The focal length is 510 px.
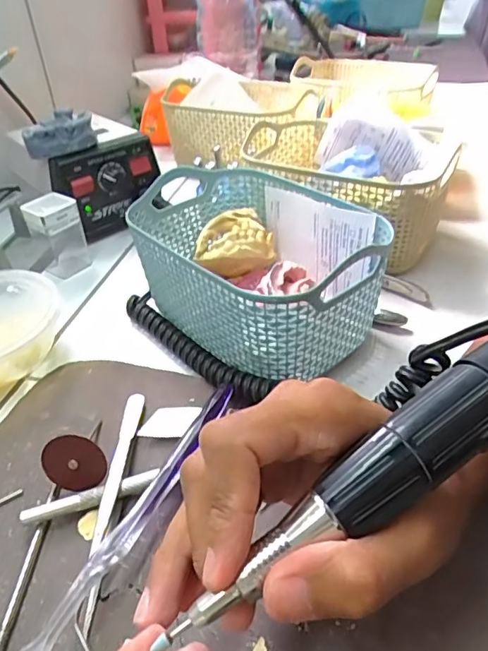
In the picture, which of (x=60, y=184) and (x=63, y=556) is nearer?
(x=63, y=556)

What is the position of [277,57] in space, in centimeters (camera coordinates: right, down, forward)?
(6.8, -54.2, 102.7)

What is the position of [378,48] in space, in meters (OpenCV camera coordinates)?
(0.287, -0.592, 1.084)

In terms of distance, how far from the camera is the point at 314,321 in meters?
0.280

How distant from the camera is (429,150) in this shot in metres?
0.433

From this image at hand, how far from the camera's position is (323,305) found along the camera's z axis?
0.275m

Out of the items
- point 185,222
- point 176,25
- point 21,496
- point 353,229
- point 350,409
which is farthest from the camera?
point 176,25

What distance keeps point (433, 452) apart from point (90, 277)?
0.354 meters

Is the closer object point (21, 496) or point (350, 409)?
point (350, 409)

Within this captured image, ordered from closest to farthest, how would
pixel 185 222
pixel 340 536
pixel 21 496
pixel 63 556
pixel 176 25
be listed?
pixel 340 536
pixel 63 556
pixel 21 496
pixel 185 222
pixel 176 25

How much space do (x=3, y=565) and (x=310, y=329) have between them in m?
0.193

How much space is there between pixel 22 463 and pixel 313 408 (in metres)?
0.191

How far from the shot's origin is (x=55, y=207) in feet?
1.395

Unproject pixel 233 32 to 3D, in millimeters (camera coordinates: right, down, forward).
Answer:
(-14, -386, 667)

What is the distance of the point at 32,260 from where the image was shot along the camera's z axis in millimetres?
457

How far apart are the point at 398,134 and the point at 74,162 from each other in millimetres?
279

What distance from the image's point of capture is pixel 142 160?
48.0 centimetres

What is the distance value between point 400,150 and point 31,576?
1.354 ft

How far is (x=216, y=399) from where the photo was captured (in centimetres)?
29.2

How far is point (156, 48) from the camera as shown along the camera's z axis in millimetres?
842

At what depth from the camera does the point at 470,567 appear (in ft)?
0.752

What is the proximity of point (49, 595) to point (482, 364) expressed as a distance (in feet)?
0.682
